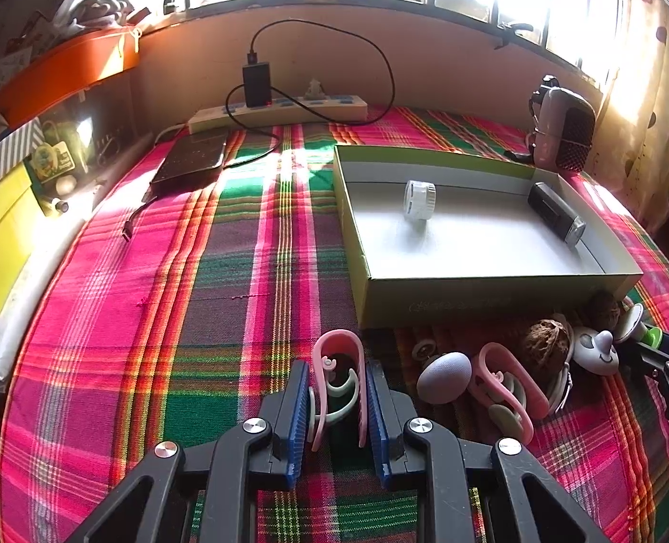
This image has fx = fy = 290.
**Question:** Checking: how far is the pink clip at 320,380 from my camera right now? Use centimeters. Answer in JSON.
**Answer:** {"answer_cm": 10.7}

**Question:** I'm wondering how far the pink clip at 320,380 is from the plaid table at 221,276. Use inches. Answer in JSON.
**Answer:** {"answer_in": 3.8}

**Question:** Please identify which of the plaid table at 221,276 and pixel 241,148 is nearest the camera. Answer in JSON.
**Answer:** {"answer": "plaid table at 221,276"}

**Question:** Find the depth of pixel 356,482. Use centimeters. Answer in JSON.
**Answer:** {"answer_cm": 9.4}

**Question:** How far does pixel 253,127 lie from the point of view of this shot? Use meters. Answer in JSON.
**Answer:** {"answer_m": 0.366}

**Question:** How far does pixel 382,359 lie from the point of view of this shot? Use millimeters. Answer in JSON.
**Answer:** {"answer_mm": 133}

